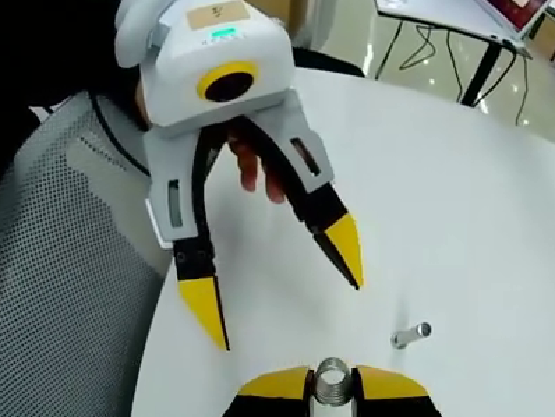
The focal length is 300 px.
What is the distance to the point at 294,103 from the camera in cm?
17.3

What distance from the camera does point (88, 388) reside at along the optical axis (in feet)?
0.64

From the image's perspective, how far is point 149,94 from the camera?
4.67 inches

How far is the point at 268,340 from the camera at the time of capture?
0.24 m

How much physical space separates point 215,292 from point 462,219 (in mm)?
290

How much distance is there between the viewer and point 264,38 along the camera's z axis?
10.5 cm

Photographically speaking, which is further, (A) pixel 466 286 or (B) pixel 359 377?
(A) pixel 466 286

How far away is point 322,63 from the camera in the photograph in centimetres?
91.3

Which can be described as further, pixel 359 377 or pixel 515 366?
pixel 515 366

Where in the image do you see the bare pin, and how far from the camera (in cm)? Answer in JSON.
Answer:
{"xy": [412, 334], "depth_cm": 19.8}

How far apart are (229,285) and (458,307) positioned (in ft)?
0.74

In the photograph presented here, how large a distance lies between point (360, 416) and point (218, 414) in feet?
0.63

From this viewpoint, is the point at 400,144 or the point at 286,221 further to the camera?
the point at 400,144

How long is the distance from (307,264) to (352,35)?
241.0 cm

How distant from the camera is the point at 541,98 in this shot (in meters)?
1.92

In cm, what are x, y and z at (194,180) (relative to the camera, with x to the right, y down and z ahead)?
(-4.6, -1.6, 16.0)

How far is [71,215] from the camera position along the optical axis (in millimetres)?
212

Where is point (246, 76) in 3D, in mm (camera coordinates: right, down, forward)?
(-15, -56, 116)
